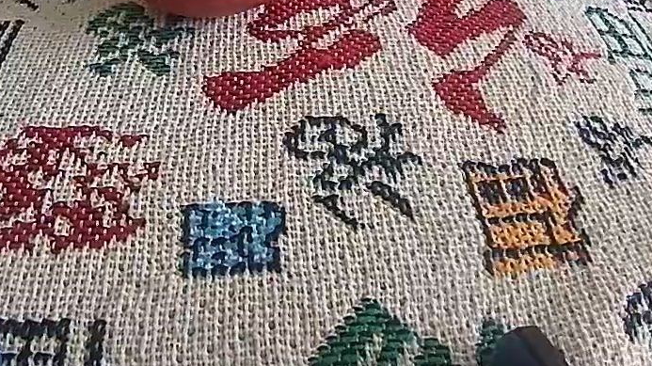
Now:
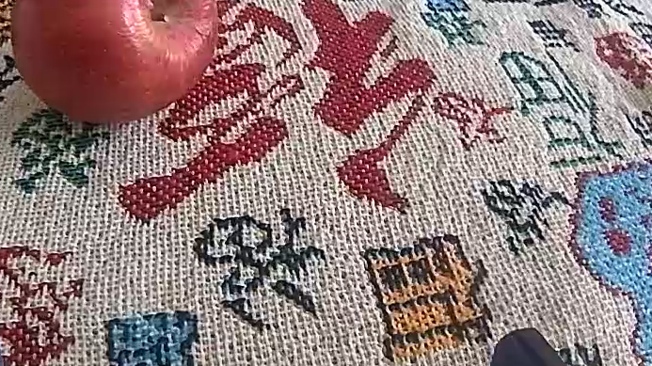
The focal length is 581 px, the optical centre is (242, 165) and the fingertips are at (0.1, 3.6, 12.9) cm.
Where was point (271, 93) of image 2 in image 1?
[363, 10]
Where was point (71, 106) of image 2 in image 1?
out of view
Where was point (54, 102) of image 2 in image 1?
out of view
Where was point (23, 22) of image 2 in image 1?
out of view
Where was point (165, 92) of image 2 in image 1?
out of view
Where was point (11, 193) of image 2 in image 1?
[84, 76]
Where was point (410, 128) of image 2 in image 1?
[503, 58]
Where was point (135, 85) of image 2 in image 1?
out of view
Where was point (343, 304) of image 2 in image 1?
[442, 211]
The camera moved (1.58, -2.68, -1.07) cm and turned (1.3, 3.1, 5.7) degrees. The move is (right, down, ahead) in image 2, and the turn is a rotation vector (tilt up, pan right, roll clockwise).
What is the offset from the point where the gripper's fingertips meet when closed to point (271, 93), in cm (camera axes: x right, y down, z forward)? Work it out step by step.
In image 1: (363, 10)
Lens distortion: too large to triangulate
Depth: about 20.6 cm
Right of the camera = (x - centre x) * depth / focal length = (271 - 242) * 20.6 / 581 = 1.0 cm
Down from the camera = (y - centre y) * depth / focal length = (93 - 165) * 20.6 / 581 = -2.6 cm
From the fingertips = (right, down, depth) - fingertips = (1.0, -2.6, 20.6) - (0.1, 3.6, 12.9) = (0.9, -6.2, 7.7) cm
If I closed now, would that point be between the fingertips? no
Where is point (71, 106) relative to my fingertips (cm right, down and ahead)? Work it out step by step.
In image 1: out of view, so can't triangulate
Depth: about 17.6 cm
Right of the camera: about -5.4 cm
Down from the camera: about -1.9 cm
From the fingertips = (right, down, depth) - fingertips = (-5.4, -1.9, 17.6) - (0.1, 3.6, 12.9) = (-5.5, -5.5, 4.7) cm
If I closed now, would that point be between the fingertips? no
